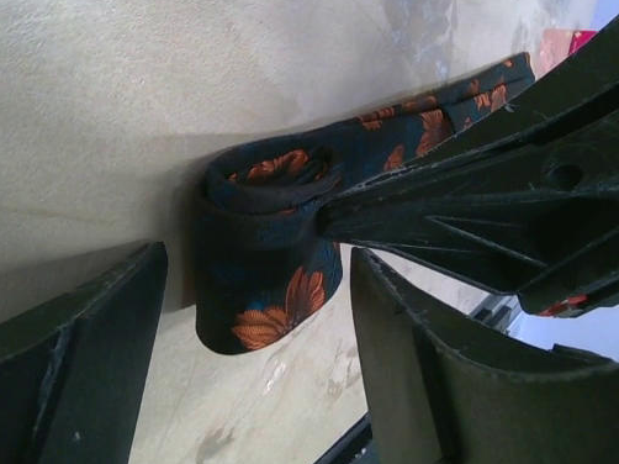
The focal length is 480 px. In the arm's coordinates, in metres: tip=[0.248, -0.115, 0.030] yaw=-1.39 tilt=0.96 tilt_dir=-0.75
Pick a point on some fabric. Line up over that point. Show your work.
Fabric: at (266, 270)
Going straight down, the gripper lands at: (255, 254)
Error right in the image ≈ 0.001 m
Error up in the image ≈ -0.004 m
Image right, in the arm's axes = (cos(yaw), sin(yaw)) = (cos(-1.39), sin(-1.39)) = (0.180, -0.984)
Image up, in the arm's axes = (-sin(yaw), cos(yaw)) = (0.984, 0.180)
Move = error right · image right + error up · image up = 0.001 · (0.180, -0.984) + (-0.004) · (0.984, 0.180) = (-0.004, -0.002) m
Target = tip + move = (0.248, -0.115) + (-0.004, -0.002) = (0.244, -0.117) m
Length of the move = √((-0.004)² + (-0.002)²) = 0.004 m
Lined up to begin with (within 0.02 m)? 0.004 < 0.02, so yes
